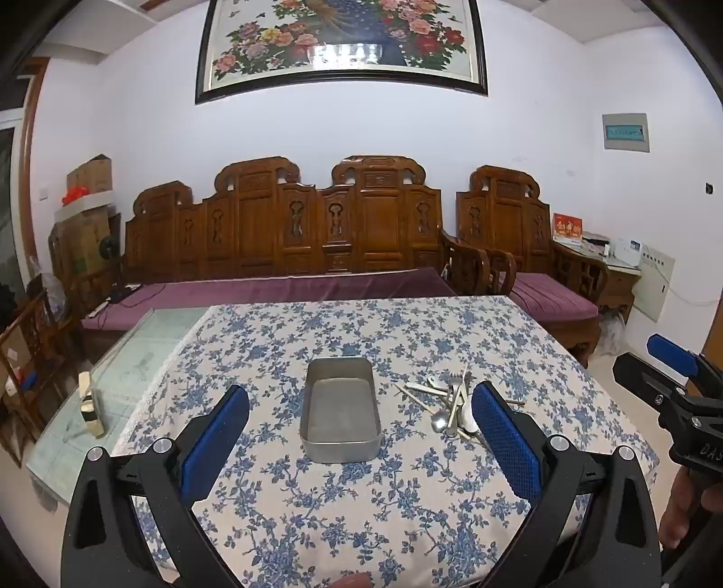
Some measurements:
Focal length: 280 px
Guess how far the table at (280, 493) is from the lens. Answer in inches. Somewhere near 12.7 in.
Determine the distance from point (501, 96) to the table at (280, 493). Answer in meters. Roughly 2.115 m in a straight line.
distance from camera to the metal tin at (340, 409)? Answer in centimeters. Roughly 48.5 cm.
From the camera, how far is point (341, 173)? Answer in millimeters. Its depth is about 1407 mm.
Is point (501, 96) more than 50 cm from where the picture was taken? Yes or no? Yes
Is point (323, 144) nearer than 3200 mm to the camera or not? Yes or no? Yes
